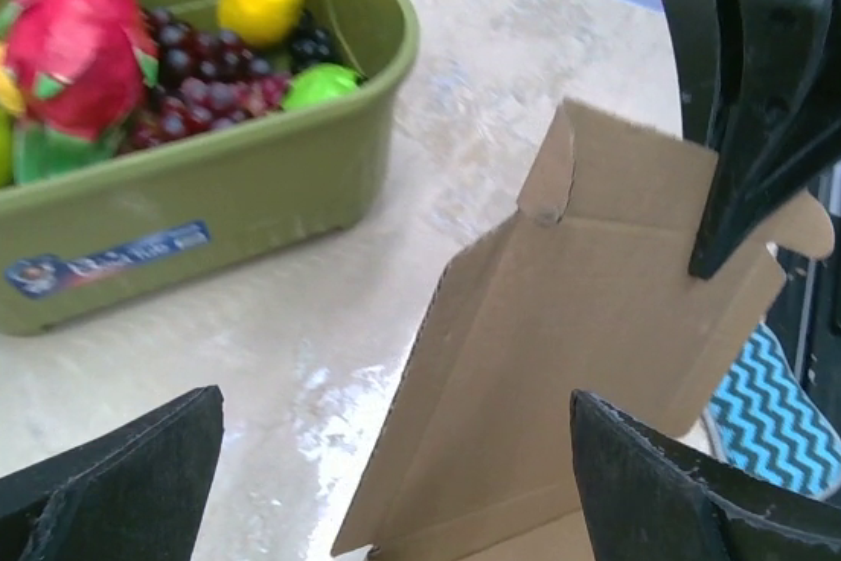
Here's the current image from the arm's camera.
Moving the green basket at pixel column 194, row 206 away from the photo's centre by pushing: which side is the pusher on, left or right?
right
Drag the green basket at pixel column 194, row 206 horizontally toward the nearest side edge of the frame. Which of its sides is at the front, left or right?
left
